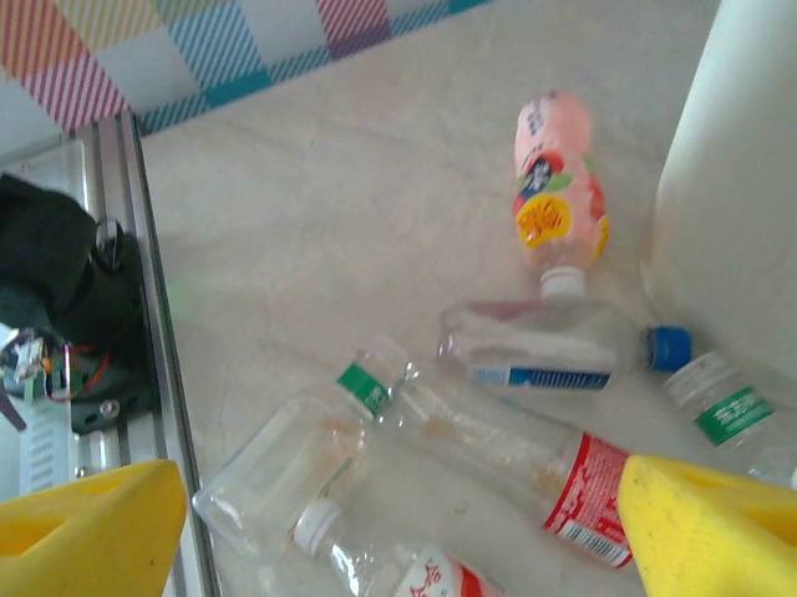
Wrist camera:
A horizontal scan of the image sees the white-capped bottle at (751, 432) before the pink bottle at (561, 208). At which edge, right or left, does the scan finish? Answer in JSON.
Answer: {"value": "left"}
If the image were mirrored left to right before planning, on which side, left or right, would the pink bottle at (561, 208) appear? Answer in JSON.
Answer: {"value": "left"}
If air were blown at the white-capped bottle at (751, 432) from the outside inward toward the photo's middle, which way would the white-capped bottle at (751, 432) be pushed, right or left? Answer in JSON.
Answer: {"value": "left"}
